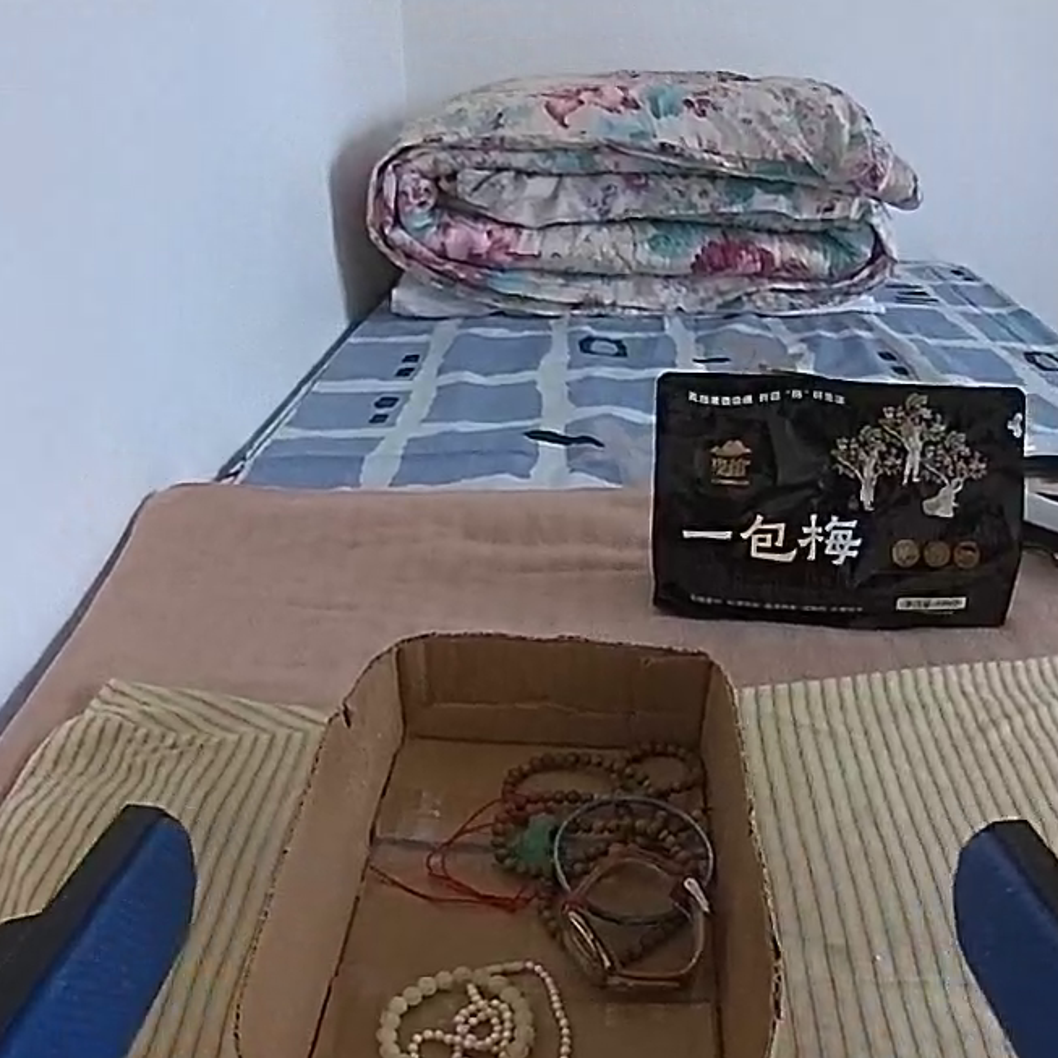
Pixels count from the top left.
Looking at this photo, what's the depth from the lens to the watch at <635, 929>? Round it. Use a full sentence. From where the picture was taken, the watch at <635, 929> is about 40 centimeters away.
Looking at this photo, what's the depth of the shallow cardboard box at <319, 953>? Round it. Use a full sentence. From where the picture was taken, the shallow cardboard box at <319, 953> is about 36 centimeters away.
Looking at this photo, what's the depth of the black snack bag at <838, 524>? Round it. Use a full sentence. From where the picture was taken, the black snack bag at <838, 524> is about 60 centimeters away.
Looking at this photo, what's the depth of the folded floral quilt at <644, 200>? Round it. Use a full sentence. From where the picture was taken, the folded floral quilt at <644, 200> is about 128 centimeters away.
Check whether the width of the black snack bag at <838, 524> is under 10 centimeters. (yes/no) No
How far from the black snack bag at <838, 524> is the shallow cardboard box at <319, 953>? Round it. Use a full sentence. The distance of the shallow cardboard box at <319, 953> from the black snack bag at <838, 524> is about 40 centimeters.
